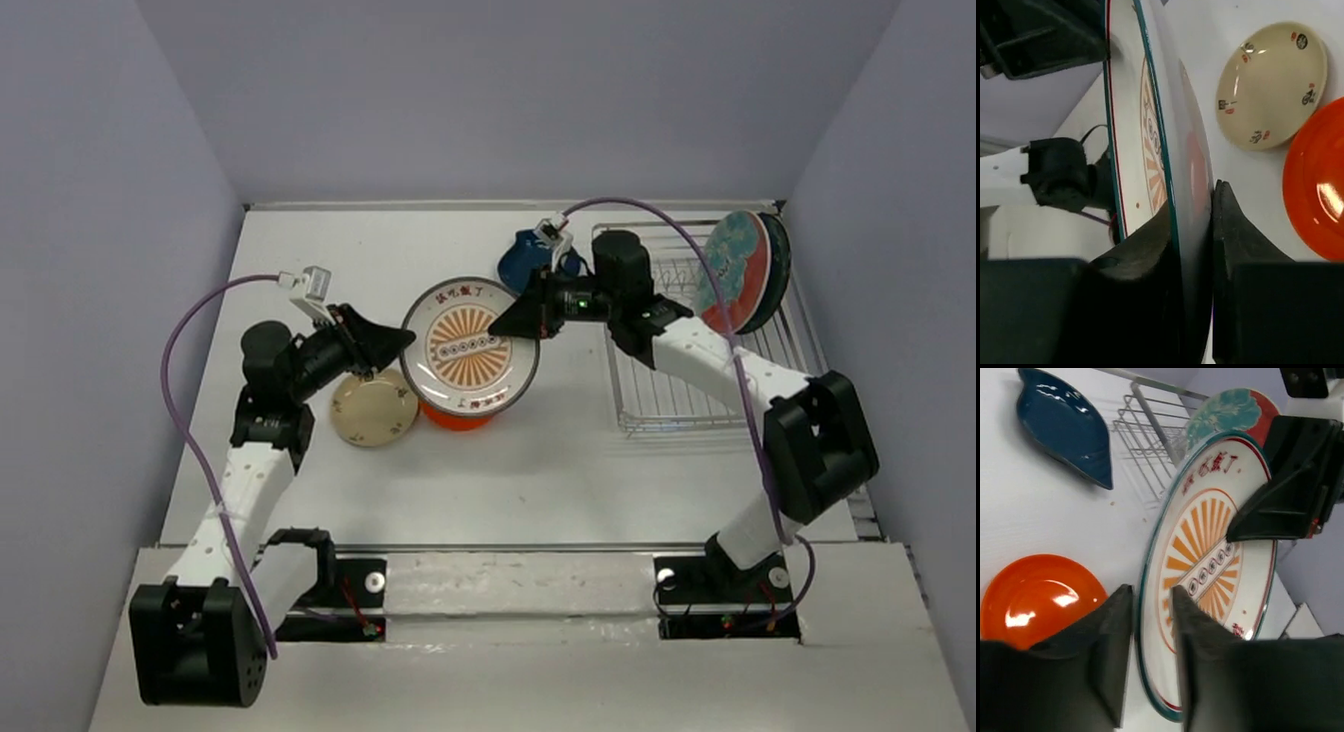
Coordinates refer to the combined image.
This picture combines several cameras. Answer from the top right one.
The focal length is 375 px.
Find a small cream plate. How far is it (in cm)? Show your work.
Pixel: (1272, 85)
Edges: (1227, 137), (1315, 32)
Size in the image = sqrt((1315 - 1227)^2 + (137 - 32)^2) = 137 px
Actual size: about 15.2 cm
Depth = focal length * actual size / size in the image = 375 * 15.2 / 137 = 41.6 cm
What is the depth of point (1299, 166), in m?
0.362
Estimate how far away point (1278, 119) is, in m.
0.408
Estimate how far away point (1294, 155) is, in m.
0.366
